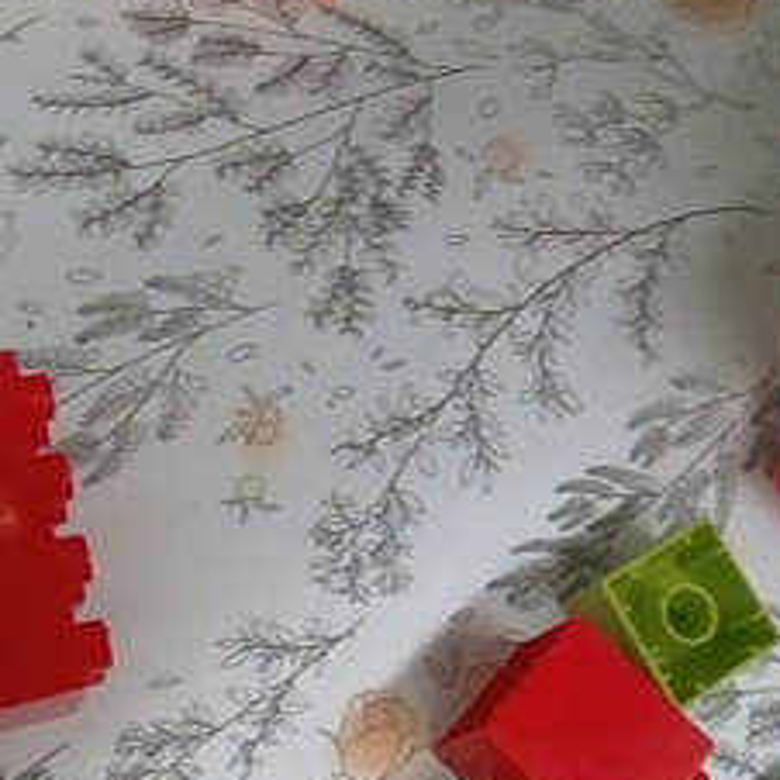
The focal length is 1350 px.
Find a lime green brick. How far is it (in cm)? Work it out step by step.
Pixel: (685, 605)
Opposite edges: (640, 556), (724, 678)
Apparent size = sqrt((724 - 640)**2 + (678 - 556)**2) = 148 px
Physical size ~ 3.1 cm
Depth = focal length * physical size / apparent size = 1350 * 3.1 / 148 = 28.3 cm
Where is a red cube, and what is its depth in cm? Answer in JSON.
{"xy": [574, 733], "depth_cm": 25.5}
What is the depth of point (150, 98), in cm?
30.7
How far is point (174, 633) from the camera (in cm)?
26.7
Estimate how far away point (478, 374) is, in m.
0.312
